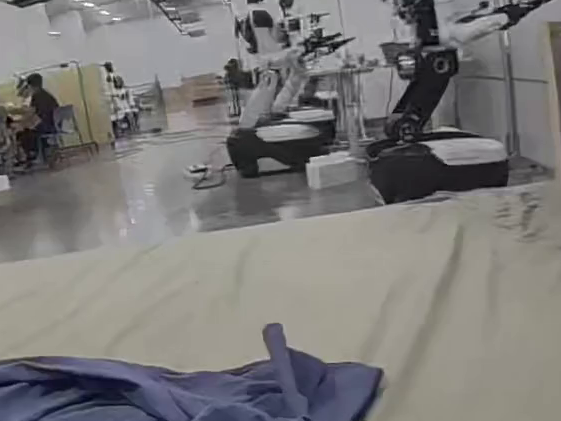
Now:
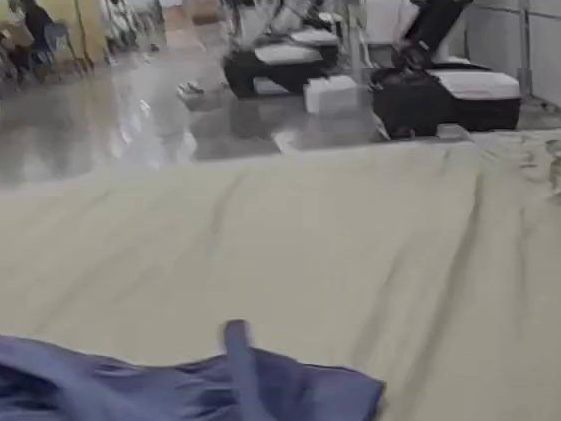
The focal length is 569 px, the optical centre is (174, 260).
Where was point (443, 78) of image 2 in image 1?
[434, 147]
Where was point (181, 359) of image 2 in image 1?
[226, 366]
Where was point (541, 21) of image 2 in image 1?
[524, 86]
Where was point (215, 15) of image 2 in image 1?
[214, 96]
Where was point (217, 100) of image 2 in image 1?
[221, 178]
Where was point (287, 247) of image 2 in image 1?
[302, 289]
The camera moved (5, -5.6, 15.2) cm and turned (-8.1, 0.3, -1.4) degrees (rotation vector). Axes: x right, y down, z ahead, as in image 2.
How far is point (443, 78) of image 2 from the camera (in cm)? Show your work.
In image 1: (434, 147)
Lens distortion: too large to triangulate
Depth: about 228.1 cm
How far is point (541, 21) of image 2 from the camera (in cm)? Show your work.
In image 1: (524, 86)
Lens distortion: too large to triangulate
Depth: about 266.1 cm
